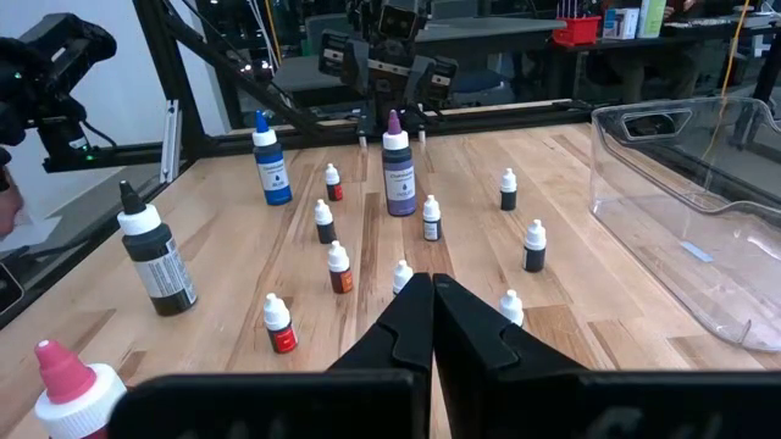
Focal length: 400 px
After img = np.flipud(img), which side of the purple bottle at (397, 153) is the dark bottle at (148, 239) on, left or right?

left

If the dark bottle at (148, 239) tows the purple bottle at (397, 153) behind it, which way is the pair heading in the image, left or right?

left

